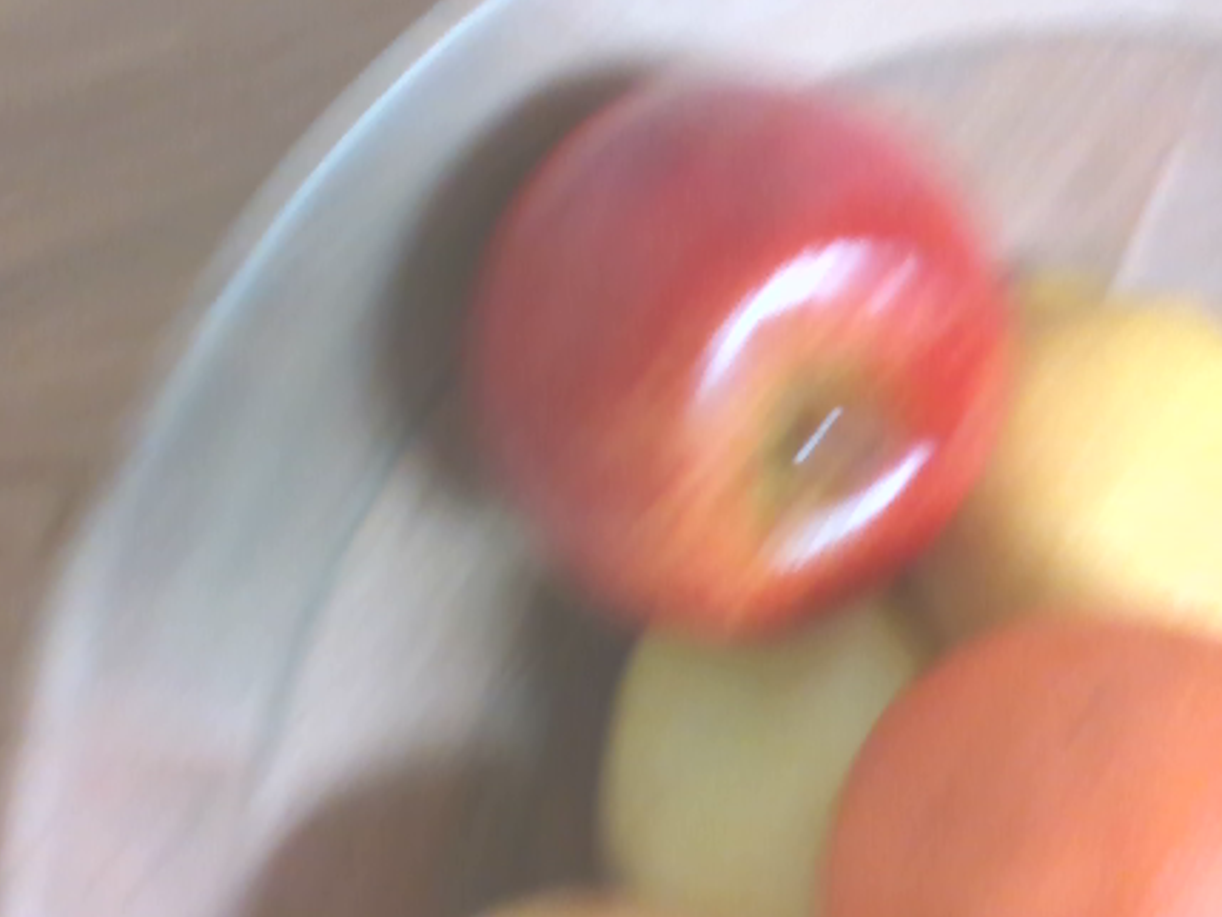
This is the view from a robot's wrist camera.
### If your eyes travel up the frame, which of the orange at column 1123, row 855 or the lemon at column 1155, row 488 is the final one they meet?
the lemon

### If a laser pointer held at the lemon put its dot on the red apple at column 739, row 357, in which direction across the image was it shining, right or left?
left

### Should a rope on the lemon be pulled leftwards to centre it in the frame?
yes

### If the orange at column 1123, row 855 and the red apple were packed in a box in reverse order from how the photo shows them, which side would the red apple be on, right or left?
right

